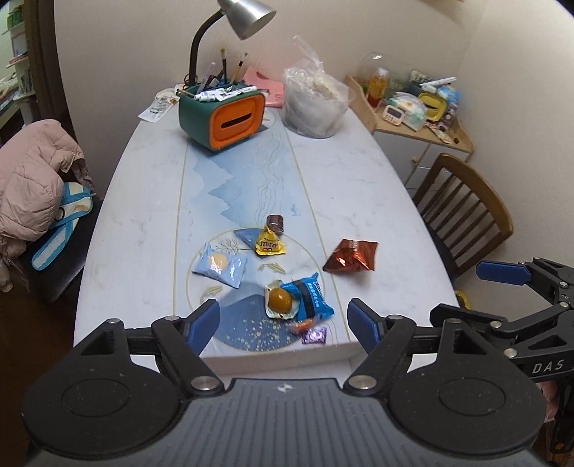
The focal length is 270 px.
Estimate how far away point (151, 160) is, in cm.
60.9
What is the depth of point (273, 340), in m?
0.416
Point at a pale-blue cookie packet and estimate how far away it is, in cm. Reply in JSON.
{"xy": [224, 266], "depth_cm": 46.5}
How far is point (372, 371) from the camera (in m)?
0.065
